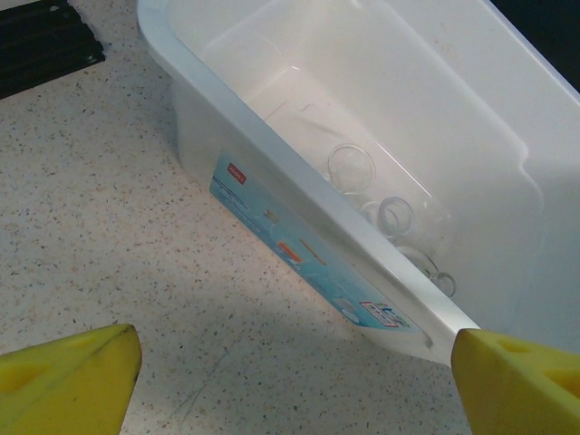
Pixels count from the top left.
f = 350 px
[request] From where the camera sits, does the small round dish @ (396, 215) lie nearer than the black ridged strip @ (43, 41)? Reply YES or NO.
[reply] NO
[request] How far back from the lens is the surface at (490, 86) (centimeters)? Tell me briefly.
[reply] I'd estimate 29.9 cm.
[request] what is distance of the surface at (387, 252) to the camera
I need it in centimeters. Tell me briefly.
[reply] That's 17.4 cm.
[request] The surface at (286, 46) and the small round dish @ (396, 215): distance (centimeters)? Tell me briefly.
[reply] Close to 21.5 cm.
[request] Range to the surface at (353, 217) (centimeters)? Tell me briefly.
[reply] 17.3 cm or so.
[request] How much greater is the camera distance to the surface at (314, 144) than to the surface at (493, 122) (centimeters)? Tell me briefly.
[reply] The surface at (314, 144) sits 6.4 cm further back.
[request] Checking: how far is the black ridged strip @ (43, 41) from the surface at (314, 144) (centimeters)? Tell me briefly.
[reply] I get 26.2 cm.
